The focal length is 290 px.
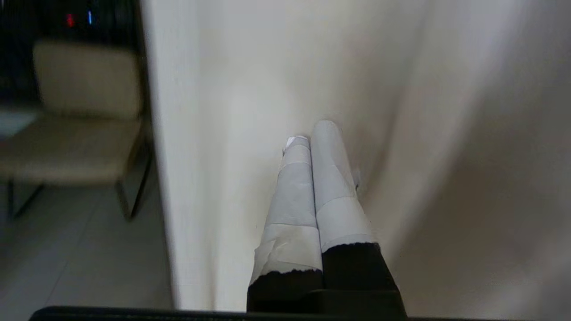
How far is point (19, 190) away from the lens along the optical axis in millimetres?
1699

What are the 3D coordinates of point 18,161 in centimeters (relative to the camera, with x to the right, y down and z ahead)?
(-130.6, -1.7, 136.6)

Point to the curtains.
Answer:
(446, 133)

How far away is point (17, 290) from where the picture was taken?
1.291 meters

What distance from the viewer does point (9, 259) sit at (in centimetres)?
138.7

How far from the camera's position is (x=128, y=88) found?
1722 mm

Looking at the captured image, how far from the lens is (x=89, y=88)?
1678 mm

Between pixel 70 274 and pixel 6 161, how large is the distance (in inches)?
24.63

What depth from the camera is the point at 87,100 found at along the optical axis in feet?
5.603

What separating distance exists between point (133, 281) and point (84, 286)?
0.216 metres

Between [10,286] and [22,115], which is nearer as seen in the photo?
[10,286]

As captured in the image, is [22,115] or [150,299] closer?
[150,299]

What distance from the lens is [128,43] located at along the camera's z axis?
181.2 cm

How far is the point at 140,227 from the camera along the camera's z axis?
165.8 cm

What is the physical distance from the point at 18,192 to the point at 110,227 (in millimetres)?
633

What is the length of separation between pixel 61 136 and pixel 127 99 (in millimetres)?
408

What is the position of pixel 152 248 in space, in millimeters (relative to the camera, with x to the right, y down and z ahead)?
(-743, 467, 1568)
